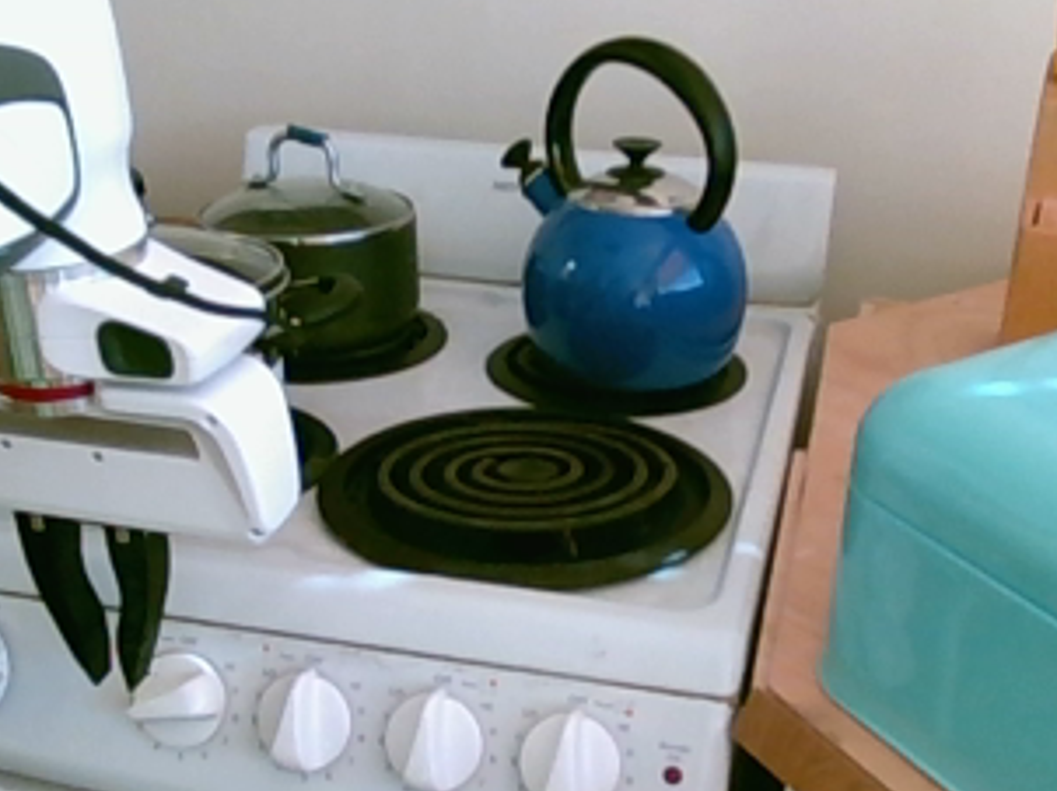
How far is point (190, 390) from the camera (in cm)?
54.9
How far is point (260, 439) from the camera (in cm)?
56.6
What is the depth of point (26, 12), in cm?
47.9
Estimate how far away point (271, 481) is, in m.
0.58
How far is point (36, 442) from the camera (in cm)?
59.3
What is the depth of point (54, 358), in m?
0.54
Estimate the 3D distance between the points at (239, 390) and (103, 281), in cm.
6.7
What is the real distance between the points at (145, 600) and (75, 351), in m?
0.14
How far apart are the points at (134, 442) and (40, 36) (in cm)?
16.6
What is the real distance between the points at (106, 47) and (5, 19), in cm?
5.1
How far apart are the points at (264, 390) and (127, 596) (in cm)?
13.0
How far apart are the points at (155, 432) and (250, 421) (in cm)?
4.6
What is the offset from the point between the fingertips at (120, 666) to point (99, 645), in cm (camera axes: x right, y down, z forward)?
-1.1, -1.0, 0.1
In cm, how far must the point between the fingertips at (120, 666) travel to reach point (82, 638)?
2.5
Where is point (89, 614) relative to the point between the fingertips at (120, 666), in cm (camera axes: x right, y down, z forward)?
-1.1, -2.6, -1.2
